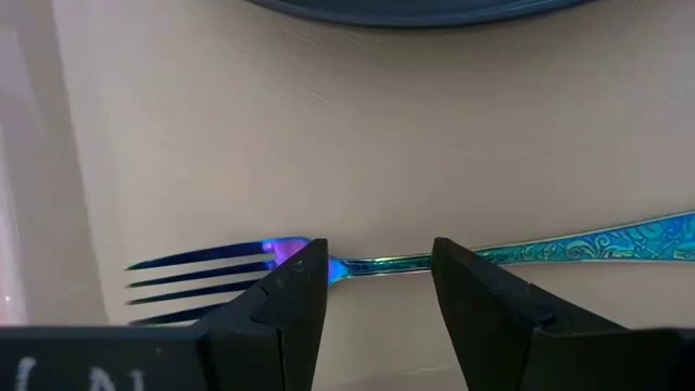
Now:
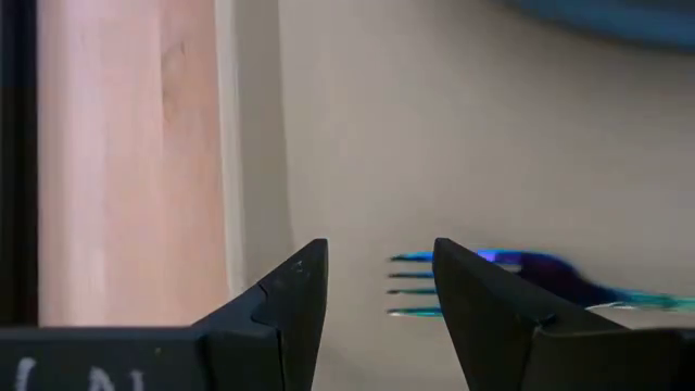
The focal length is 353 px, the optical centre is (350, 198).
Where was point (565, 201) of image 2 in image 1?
[351, 189]
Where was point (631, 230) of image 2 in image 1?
[411, 210]
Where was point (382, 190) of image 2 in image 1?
[180, 201]
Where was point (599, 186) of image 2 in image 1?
[380, 170]
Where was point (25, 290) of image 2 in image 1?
out of view
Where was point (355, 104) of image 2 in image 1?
[142, 112]
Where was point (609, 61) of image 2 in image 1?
[373, 45]
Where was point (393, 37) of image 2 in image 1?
[173, 35]
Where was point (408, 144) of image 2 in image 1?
[199, 149]
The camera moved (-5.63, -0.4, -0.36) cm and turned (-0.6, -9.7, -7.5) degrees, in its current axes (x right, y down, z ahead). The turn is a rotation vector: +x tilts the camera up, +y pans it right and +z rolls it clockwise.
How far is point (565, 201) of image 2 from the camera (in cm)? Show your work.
In image 1: (351, 189)
Lens distortion: small
Corrected for the turn = (351, 189) rotated by (0.6, 9.7, 7.5) degrees = (413, 189)
Parallax in x = 413 − 565 = -152 px
Pixels from centre = 413 − 350 = 63 px
Depth = (focal length × move right − pixels from centre × move ahead) / parallax = (353 × (-5.63) − 63 × (-0.36)) / (-152) = (-1987.39 − (-22.68)) / (-152) = -1964.71 / (-152) = 12.9 cm
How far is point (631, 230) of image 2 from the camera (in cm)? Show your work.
In image 1: (411, 210)
Lens distortion: small
Corrected for the turn = (411, 210) rotated by (0.6, 9.7, 7.5) degrees = (473, 219)
Parallax in x = 473 − 631 = -158 px
Pixels from centre = 473 − 350 = 123 px
Depth = (focal length × move right − pixels from centre × move ahead) / parallax = (353 × (-5.63) − 123 × (-0.36)) / (-158) = (-1987.39 − (-44.28)) / (-158) = -1943.11 / (-158) = 12.3 cm
